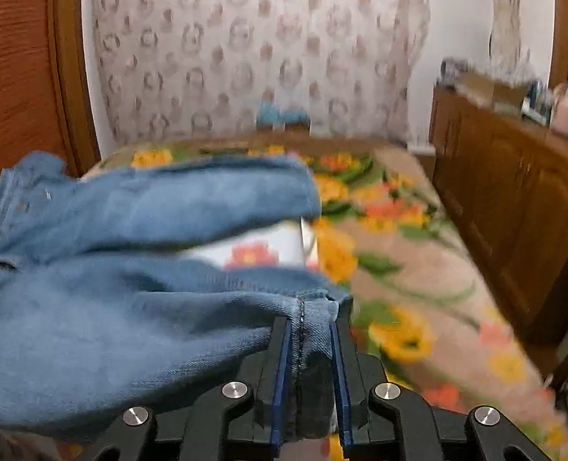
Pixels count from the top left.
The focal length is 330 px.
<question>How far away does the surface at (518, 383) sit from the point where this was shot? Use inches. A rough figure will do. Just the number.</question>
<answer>15</answer>
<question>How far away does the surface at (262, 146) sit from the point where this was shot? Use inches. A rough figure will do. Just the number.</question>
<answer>57</answer>
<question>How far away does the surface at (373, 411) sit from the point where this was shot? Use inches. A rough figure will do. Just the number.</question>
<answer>3</answer>
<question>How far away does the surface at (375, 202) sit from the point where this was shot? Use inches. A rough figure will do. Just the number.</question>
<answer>38</answer>
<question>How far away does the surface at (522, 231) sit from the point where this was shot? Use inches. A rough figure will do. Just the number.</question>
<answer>43</answer>
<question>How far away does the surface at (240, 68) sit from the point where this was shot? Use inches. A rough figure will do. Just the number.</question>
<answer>78</answer>
